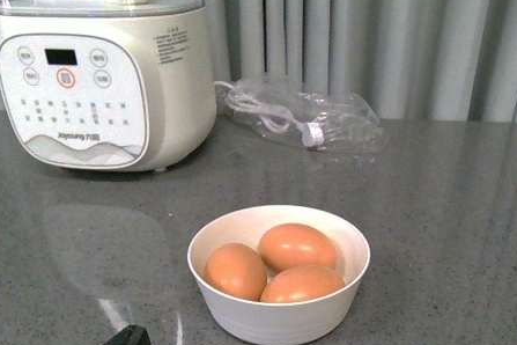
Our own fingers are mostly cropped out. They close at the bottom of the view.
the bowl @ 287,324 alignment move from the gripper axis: 1.0 cm left, then 11.1 cm down
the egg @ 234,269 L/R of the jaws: left
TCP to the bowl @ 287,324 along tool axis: 13.2 cm
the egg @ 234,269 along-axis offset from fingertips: 16.6 cm
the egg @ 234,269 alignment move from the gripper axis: 4.4 cm left, then 9.5 cm down
